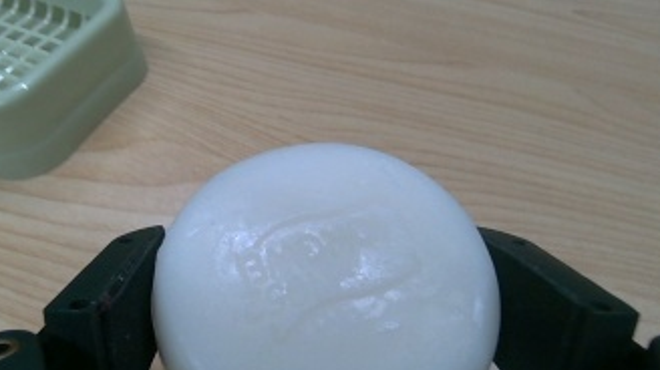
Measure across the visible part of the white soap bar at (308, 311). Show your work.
Physical span ≈ 5.8 cm
Endpoints: (153, 311), (498, 311)
Span in the image = 498 - 153 = 345 px
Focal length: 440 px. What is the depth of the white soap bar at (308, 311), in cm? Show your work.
Depth = focal length · physical span / span in the image = 440 · 5.8 / 345 = 7.4 cm
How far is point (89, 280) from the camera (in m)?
0.072
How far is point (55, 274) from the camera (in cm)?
14.4
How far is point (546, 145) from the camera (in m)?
0.172
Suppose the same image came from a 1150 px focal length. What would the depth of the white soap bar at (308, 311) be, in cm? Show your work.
Depth = focal length · physical span / span in the image = 1150 · 5.8 / 345 = 19.3 cm
